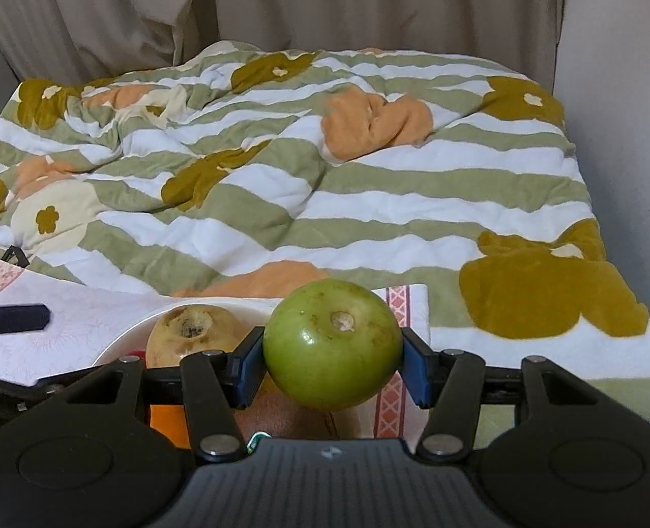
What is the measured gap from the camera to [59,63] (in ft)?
3.59

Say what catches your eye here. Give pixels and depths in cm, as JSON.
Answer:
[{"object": "green apple", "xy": [332, 344], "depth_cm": 11.1}]

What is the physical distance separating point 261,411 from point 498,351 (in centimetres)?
25.1

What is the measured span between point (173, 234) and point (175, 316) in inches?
15.23

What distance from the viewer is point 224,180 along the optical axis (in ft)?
1.93

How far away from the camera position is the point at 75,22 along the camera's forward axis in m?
0.93

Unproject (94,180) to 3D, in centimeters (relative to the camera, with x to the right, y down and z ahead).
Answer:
(-48.9, -17.1, 68.3)

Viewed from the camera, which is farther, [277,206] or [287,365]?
[277,206]

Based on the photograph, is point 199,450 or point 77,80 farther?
point 77,80

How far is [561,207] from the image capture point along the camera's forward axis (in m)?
0.49

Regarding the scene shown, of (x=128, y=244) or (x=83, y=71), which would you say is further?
(x=83, y=71)

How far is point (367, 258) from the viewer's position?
0.47 m

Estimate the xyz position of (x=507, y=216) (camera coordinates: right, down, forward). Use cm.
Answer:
(27.3, -6.8, 52.1)

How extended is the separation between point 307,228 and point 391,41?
82.1 centimetres

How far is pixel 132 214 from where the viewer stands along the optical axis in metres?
0.65

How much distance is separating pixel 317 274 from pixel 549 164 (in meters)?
0.44

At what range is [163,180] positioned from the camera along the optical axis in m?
0.67

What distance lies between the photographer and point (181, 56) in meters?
1.08
